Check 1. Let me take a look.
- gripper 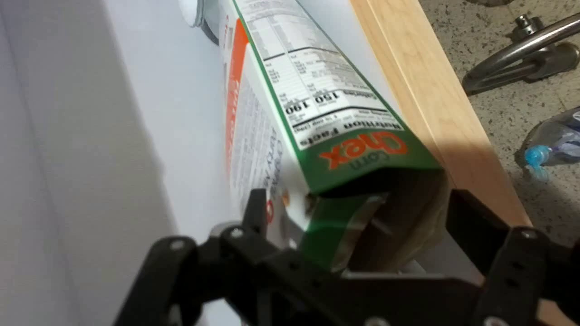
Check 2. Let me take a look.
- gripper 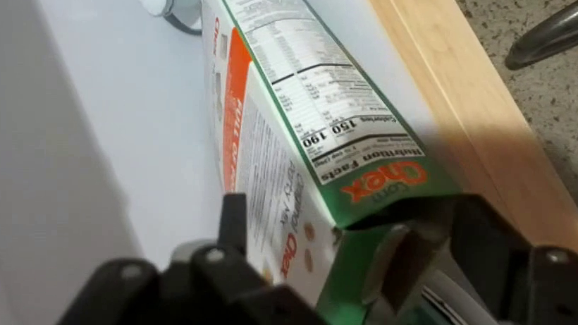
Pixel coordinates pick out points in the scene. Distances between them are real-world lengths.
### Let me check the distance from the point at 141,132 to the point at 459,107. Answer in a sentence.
I get 13.3 inches.

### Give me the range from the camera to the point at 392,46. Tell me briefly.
Close to 13.5 inches.

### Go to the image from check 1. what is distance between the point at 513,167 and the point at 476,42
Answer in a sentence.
It comes to 10.8 inches.

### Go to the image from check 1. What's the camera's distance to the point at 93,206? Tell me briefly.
Close to 16.0 inches.

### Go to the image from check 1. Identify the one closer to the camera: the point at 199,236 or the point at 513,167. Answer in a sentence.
That's the point at 199,236.

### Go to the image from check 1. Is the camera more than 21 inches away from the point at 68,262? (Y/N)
N

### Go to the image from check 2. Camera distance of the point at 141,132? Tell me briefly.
21.5 inches, roughly.

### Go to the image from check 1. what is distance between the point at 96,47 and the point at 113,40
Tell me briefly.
Looks like 1.0 inches.

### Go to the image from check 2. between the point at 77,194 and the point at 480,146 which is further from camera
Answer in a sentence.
I'd go with the point at 77,194.

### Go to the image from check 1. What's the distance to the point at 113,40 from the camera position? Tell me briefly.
18.6 inches from the camera.

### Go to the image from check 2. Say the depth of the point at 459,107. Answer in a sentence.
It's 13.5 inches away.

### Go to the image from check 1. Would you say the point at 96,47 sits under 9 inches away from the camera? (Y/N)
N

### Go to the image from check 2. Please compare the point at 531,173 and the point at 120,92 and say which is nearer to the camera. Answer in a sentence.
The closer one is the point at 531,173.

